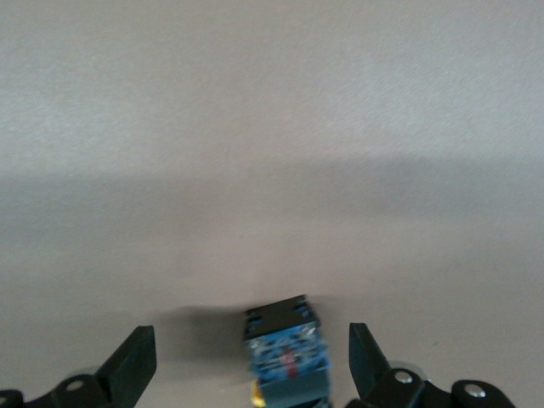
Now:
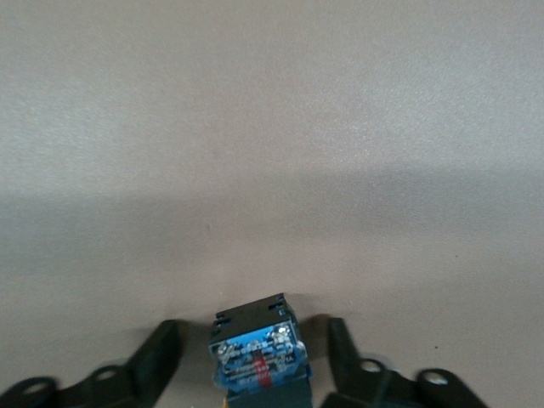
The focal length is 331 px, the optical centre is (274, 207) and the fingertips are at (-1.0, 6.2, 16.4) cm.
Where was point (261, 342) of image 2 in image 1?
[289, 339]
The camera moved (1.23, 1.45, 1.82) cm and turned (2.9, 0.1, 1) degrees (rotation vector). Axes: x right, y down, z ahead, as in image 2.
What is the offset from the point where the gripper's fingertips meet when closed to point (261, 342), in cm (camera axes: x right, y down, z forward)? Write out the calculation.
In image 1: (289, 339)
Lens distortion: small
Without the rotation = (289, 339) rotated by (-2.9, -0.1, -1) degrees = (291, 359)
Shift in x = 291 - 261 = 30 px
Pixels from centre = 291 - 274 = 17 px
Depth = (focal length · move right - pixels from centre · move ahead) / shift = (331 · 1.23 - 17 · 1.82) / 30 = (407.13 - 30.94) / 30 = 376.19 / 30 = 12.5 cm
Right of the camera = (x - centre x) · depth / focal length = (261 - 274) · 12.5 / 331 = -0.5 cm
Down from the camera = (y - centre y) · depth / focal length = (342 - 207) · 12.5 / 331 = 5.1 cm
Offset = (right, down, depth) - fingertips = (-0.5, 5.1, 12.5) - (-1.0, 6.2, 16.4) = (0.5, -1.1, -3.9) cm
Between the fingers? maybe
